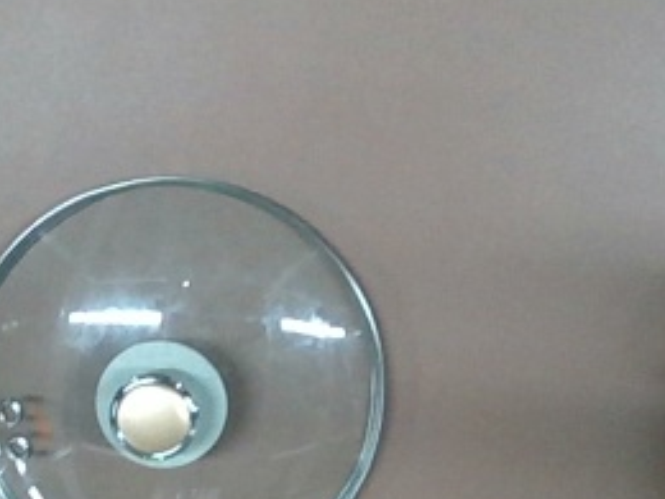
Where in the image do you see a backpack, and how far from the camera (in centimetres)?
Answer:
This photo doesn't show any backpack.
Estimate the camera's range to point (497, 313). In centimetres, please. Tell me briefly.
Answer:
56.3 cm.
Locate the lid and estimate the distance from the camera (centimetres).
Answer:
(175, 385), 50.6 cm
